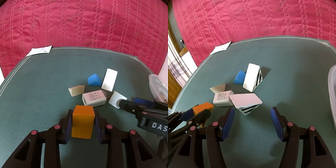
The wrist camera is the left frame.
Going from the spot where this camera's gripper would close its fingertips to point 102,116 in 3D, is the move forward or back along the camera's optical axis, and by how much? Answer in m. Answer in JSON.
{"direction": "forward", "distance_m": 0.022}

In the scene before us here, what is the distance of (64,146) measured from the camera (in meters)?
0.098

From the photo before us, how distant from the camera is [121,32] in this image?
0.415m

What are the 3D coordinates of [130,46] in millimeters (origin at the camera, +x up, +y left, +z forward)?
(288, -348, 482)

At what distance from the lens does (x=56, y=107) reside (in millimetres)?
154

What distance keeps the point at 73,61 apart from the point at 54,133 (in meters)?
0.278

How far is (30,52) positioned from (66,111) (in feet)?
1.475

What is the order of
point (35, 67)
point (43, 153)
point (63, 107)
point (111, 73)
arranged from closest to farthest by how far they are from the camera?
1. point (43, 153)
2. point (63, 107)
3. point (111, 73)
4. point (35, 67)

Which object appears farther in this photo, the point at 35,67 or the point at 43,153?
the point at 35,67

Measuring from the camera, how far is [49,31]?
0.377 metres

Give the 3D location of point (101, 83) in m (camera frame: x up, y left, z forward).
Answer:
(0.000, -0.047, 0.215)

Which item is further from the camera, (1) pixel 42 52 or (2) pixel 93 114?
(1) pixel 42 52

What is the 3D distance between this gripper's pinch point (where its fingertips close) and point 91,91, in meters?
0.078

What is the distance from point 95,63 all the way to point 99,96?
189 mm

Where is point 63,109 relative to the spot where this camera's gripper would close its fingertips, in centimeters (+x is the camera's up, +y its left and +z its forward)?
(-0.5, 4.1, 2.6)

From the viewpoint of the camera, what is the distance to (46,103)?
0.519ft

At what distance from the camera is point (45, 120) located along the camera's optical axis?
129mm

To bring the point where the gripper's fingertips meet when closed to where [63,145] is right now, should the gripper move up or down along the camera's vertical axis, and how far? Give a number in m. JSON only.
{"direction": "down", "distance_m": 0.055}

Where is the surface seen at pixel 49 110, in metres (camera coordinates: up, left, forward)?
(-0.053, 0.071, 0.148)

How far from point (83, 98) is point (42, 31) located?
488 millimetres

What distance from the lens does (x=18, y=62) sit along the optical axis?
0.442 meters

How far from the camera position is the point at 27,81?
8.13 inches

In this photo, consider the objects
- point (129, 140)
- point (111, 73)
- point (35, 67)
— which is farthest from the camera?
point (35, 67)

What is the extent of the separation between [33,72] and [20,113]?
0.529ft

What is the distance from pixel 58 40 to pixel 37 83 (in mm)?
353

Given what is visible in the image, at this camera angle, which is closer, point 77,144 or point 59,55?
point 77,144

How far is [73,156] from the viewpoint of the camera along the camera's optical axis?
3.40 inches
